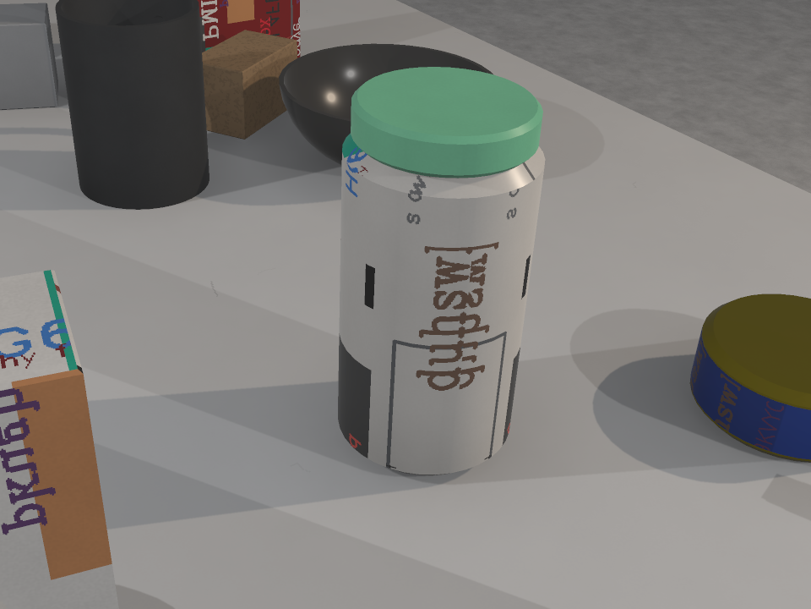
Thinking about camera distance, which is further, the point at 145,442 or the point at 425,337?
the point at 145,442

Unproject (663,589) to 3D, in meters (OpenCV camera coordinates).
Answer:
(0.093, 0.102, 0.371)

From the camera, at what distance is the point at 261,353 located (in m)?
0.480

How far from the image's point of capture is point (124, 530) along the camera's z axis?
38.2 cm

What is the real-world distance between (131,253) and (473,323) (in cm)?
24.9

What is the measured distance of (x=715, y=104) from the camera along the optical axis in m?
2.902

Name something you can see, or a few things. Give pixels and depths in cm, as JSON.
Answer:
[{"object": "box", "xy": [245, 82], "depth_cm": 65.7}]

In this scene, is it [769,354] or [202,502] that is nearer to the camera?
[202,502]

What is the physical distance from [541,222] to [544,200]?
0.094 ft

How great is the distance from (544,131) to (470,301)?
374 millimetres

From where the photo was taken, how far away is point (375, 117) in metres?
0.344

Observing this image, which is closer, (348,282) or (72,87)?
(348,282)

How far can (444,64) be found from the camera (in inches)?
27.12

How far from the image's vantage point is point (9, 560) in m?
0.205

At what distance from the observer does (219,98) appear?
26.30 inches

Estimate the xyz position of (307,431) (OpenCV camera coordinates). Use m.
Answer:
(-0.041, 0.053, 0.434)

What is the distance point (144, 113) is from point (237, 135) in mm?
121

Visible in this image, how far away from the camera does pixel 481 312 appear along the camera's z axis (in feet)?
1.213
